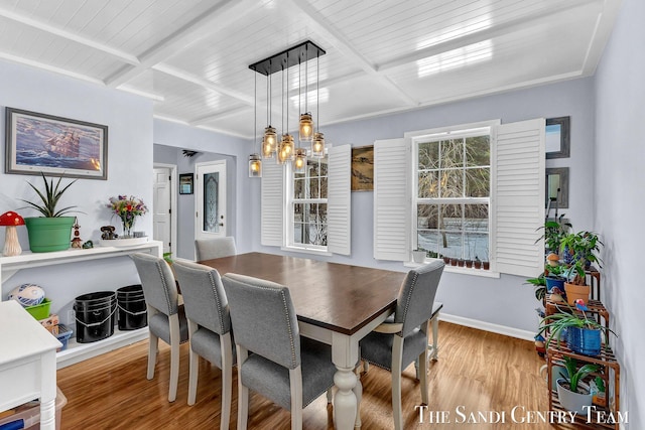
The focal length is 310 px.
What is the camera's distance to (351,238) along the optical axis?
4.09m

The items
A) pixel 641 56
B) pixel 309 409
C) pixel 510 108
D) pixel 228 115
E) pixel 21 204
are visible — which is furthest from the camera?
pixel 228 115

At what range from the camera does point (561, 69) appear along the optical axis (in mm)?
2582

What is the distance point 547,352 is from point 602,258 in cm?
84

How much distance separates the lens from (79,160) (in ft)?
9.20

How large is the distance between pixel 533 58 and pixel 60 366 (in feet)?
14.7

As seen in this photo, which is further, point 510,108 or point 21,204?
point 510,108

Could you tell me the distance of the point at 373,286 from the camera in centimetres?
206

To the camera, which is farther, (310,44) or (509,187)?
(509,187)

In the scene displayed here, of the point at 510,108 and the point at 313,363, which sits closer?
the point at 313,363

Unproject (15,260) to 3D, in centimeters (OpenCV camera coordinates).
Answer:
(-223, 33, 224)

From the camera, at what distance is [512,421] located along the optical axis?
1870 millimetres

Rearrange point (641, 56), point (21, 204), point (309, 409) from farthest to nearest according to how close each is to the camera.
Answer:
point (21, 204)
point (309, 409)
point (641, 56)

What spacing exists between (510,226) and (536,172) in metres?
0.54

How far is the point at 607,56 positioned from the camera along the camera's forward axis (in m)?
2.09

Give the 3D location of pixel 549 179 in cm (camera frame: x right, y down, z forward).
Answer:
(207, -32, 280)

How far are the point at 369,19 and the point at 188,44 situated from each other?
121 cm

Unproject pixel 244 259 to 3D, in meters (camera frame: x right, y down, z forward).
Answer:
(-0.77, 0.44, 3.04)

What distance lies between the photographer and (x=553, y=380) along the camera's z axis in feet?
6.84

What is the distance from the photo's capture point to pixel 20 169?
8.21 feet

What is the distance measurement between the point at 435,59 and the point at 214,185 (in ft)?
14.5

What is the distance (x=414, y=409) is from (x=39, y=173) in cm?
344

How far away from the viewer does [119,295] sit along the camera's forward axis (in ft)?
9.62
